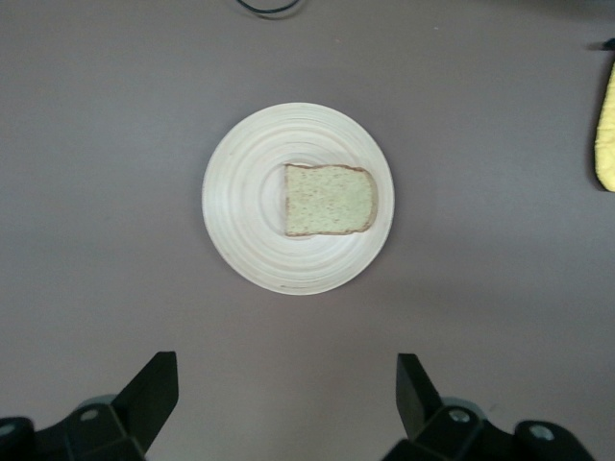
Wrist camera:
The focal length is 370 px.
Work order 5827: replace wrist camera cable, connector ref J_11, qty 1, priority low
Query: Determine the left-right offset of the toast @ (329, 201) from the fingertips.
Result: Seen from the wrist camera, the toast @ (329, 201) is offset from the fingertips by 39 millimeters right.
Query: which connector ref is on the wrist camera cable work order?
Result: J_11
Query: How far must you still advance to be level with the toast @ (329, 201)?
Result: The approach-axis offset between the TCP and the toast @ (329, 201) is 427 millimeters.
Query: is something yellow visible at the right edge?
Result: yes, partly in view
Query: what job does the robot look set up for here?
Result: food handling, probably bread on a plate
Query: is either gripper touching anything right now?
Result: no, neither one
